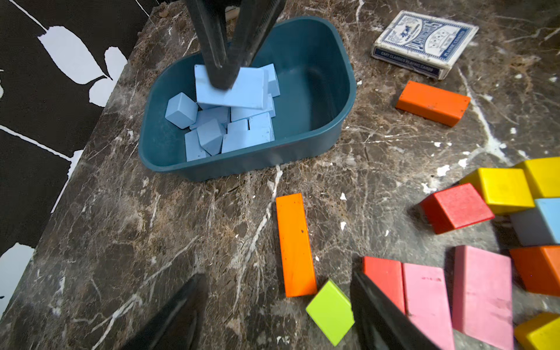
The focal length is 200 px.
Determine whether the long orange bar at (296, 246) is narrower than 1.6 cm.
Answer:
no
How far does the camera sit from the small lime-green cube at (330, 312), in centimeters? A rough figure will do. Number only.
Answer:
15
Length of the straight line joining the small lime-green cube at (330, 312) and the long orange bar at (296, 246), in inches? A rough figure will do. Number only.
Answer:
2
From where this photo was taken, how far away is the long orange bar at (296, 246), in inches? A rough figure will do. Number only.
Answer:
8
